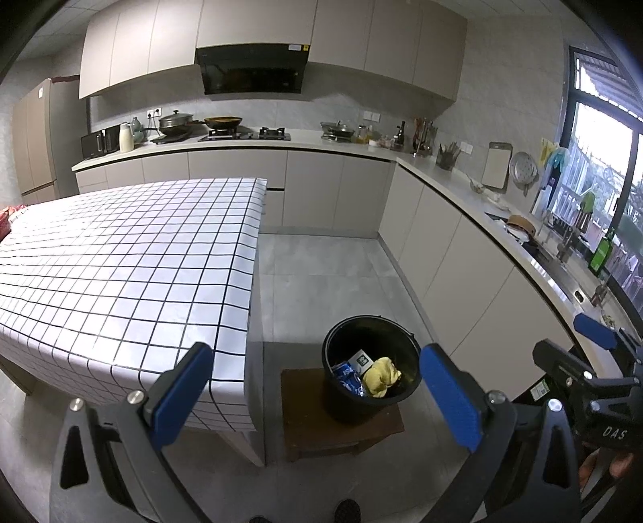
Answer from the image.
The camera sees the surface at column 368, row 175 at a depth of 180 cm.
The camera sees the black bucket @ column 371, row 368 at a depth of 57 cm.
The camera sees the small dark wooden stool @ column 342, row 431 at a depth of 58 cm.
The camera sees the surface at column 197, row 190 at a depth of 62 cm.
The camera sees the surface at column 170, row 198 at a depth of 57 cm.
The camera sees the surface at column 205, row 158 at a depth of 156 cm.
